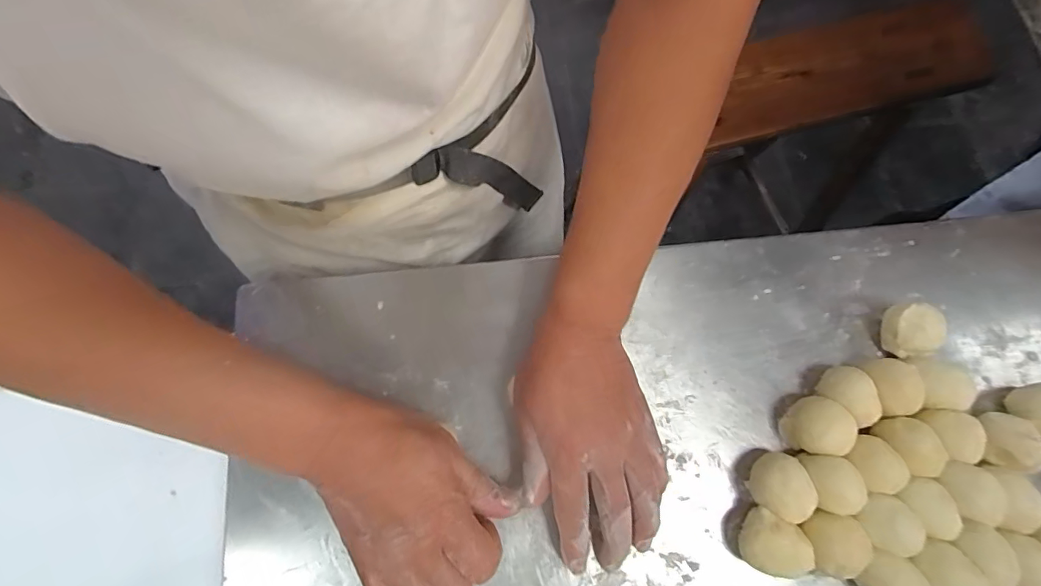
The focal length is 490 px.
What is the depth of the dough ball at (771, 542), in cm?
33.5
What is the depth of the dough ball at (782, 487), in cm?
34.7
